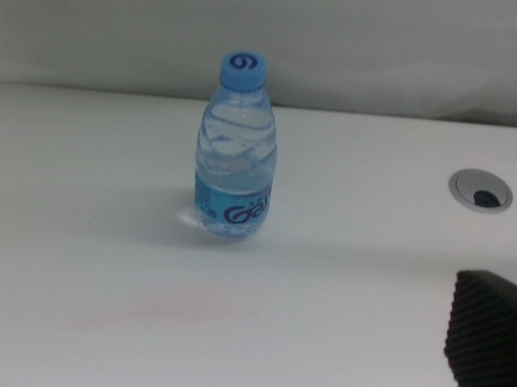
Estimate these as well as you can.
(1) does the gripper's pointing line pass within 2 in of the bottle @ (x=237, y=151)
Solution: no
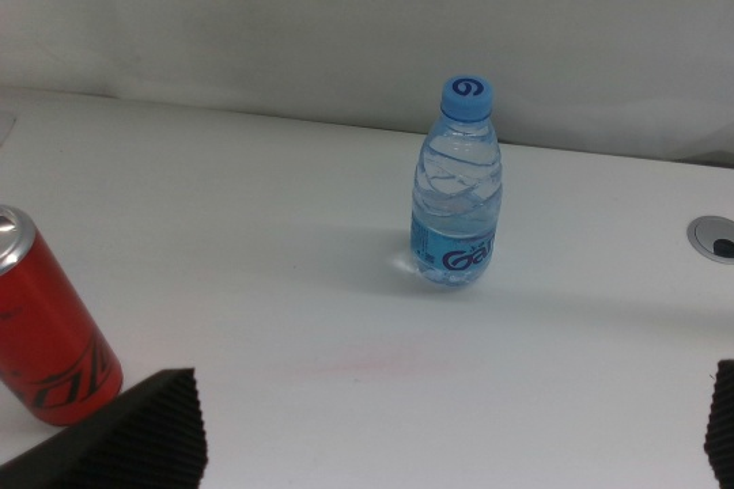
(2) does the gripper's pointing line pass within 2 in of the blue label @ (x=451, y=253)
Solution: no
